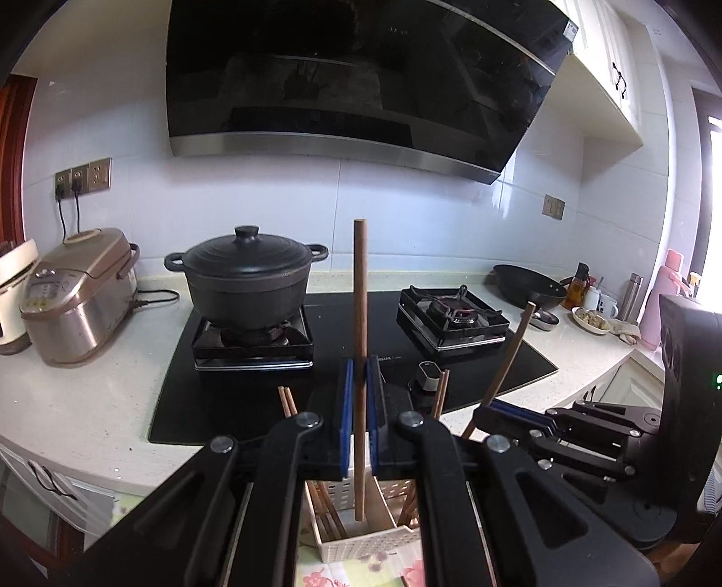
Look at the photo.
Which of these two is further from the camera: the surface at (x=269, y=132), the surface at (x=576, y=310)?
surface at (x=576, y=310)
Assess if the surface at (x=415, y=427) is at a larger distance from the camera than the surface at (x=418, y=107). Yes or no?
No
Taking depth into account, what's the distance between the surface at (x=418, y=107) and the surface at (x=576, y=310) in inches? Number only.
33.9
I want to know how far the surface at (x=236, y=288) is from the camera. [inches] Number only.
14.6
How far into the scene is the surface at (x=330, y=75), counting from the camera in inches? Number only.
16.8
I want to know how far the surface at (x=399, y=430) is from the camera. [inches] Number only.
3.1
